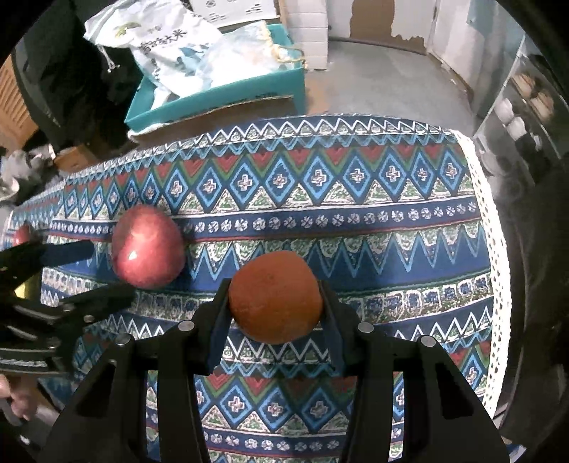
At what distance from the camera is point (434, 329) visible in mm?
133

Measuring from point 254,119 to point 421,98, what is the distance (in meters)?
0.898

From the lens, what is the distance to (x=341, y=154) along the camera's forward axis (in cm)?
19.6

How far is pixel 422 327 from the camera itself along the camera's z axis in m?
0.138

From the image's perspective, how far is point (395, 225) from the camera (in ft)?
0.574

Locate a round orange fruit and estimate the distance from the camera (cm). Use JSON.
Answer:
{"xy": [275, 295], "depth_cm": 9.7}

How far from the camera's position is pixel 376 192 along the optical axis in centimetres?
18.7

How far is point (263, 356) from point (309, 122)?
0.223m

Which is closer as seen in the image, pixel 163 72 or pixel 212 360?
pixel 212 360

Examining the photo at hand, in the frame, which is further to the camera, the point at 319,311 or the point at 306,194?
the point at 306,194

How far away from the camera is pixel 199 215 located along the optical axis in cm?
20.8

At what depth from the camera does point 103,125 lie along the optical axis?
46.7cm

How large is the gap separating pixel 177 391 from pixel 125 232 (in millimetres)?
143

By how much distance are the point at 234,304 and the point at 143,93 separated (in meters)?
0.520

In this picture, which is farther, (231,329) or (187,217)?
(187,217)

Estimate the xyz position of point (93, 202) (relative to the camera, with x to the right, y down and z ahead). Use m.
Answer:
(-0.255, -0.039, 0.228)

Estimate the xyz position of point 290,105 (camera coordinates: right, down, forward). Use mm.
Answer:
(27, -230, 358)

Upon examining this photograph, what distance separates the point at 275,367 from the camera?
156 millimetres
